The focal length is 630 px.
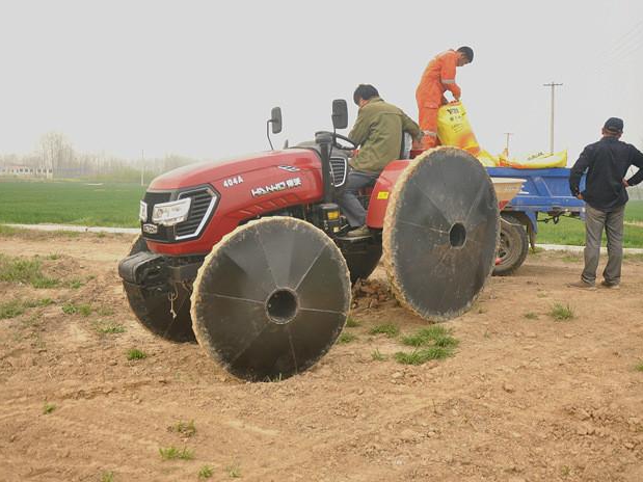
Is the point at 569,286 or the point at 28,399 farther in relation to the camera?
the point at 569,286

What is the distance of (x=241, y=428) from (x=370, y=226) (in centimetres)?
244

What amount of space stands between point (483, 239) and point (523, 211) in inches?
140

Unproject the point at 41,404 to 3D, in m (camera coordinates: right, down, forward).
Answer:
(-1.99, 1.16, 4.51)

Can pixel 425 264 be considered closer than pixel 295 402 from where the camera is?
No

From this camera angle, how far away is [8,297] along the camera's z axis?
7978 millimetres

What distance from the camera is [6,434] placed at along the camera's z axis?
399 cm

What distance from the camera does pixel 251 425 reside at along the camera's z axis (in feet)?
13.3

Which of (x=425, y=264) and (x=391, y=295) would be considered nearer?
(x=425, y=264)

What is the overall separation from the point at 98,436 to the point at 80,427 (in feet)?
0.72

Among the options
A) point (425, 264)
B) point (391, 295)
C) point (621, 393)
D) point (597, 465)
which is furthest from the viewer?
point (391, 295)

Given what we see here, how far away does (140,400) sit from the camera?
4520 mm

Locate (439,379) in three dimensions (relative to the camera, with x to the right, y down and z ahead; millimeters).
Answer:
(870, 1019, 4629)

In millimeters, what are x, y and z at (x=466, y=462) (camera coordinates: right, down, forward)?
(818, 1246, 3540)

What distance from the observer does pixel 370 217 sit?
5805 mm

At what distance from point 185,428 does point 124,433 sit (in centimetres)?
38

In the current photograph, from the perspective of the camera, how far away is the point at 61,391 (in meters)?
4.73

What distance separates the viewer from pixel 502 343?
5353mm

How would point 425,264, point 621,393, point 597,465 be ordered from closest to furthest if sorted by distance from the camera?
point 597,465, point 621,393, point 425,264

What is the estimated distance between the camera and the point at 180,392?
15.2ft

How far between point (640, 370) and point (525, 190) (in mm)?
5140

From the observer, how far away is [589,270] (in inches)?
297

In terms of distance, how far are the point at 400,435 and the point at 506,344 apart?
6.07 feet
